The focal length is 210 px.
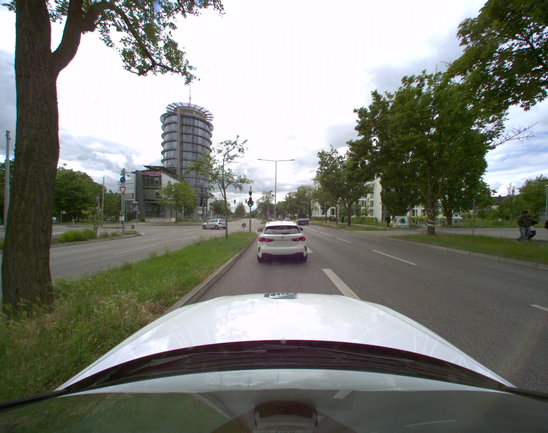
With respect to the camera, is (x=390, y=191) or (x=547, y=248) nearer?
(x=547, y=248)

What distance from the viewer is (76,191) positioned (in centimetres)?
4559

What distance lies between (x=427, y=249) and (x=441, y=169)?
772cm

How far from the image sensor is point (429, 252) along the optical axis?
878cm

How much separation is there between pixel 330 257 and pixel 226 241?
585cm

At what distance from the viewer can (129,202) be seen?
1949 centimetres

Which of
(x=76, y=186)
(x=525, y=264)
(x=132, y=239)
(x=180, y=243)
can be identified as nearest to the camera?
(x=525, y=264)

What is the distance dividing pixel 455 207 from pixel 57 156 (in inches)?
1397

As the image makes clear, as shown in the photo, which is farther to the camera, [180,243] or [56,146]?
[180,243]

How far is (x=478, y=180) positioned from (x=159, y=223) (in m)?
58.1

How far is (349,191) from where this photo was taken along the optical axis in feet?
89.8

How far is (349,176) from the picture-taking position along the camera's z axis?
15.8m

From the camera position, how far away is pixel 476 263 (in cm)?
659

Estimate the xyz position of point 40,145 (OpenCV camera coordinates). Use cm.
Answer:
(-324, -93, 279)

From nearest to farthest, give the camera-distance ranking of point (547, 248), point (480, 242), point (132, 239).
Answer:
1. point (547, 248)
2. point (480, 242)
3. point (132, 239)

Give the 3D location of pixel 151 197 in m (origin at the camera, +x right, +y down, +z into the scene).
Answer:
(-37.90, -5.33, 61.65)

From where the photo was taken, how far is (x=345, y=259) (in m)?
7.43

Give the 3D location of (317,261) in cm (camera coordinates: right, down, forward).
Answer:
(138, 162, 722)

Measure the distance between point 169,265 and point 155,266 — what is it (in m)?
0.35

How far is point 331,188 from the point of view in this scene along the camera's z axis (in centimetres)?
2836

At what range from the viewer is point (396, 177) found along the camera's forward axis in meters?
14.9

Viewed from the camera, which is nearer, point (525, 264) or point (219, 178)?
point (525, 264)

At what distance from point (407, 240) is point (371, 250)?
3991 millimetres
